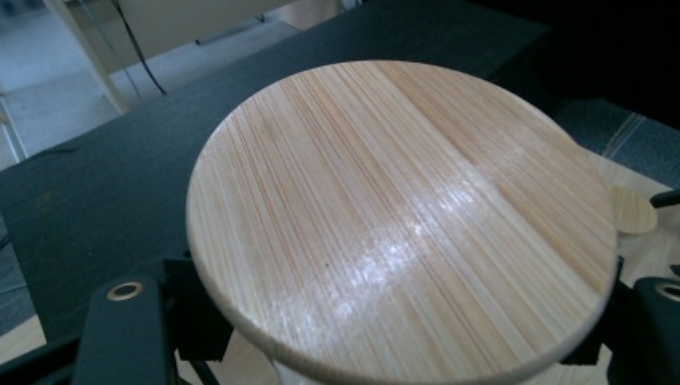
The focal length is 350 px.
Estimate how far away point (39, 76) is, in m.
1.985
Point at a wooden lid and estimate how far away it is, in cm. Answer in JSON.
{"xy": [401, 217], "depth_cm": 7.0}
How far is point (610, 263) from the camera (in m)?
0.063
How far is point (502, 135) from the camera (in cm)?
8.5
